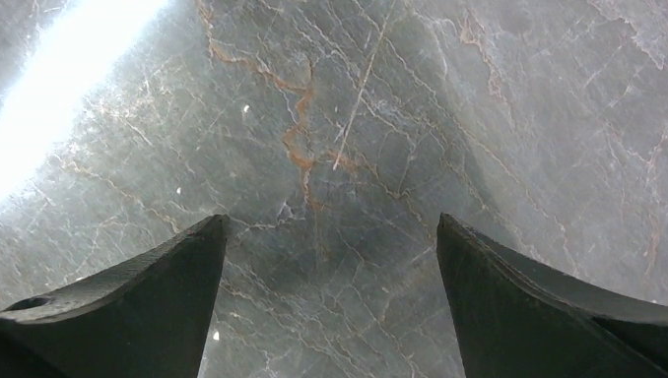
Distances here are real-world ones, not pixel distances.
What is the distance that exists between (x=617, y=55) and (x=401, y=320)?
0.477 feet

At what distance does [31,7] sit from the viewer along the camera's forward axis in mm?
140

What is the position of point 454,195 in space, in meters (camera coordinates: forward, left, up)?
(0.171, -0.049, -0.002)

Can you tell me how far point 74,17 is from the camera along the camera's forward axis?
0.14m

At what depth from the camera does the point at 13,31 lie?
14.0 centimetres

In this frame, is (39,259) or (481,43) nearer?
(39,259)

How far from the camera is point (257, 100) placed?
0.15 metres

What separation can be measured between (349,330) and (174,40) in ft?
0.41

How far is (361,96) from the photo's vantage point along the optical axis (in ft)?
0.53

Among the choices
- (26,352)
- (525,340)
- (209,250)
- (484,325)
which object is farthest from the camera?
(209,250)

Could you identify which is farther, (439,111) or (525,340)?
(439,111)

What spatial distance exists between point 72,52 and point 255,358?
0.13 m

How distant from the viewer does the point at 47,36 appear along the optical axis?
14.2 cm

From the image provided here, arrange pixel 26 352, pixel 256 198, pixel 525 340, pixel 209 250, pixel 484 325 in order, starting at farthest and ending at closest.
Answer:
pixel 256 198, pixel 209 250, pixel 484 325, pixel 525 340, pixel 26 352

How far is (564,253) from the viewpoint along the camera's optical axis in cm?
18.2

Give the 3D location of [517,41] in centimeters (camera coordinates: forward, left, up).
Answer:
(17.1, -7.5, 6.0)

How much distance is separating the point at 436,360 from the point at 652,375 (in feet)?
0.43

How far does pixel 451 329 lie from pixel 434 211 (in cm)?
4.9

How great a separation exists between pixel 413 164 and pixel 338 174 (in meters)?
0.03

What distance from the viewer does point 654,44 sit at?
0.599 ft

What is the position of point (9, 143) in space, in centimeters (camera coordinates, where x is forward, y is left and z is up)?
(14.2, 11.0, 1.6)

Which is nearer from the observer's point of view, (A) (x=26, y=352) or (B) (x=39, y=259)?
(A) (x=26, y=352)

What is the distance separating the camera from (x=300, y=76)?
157 mm
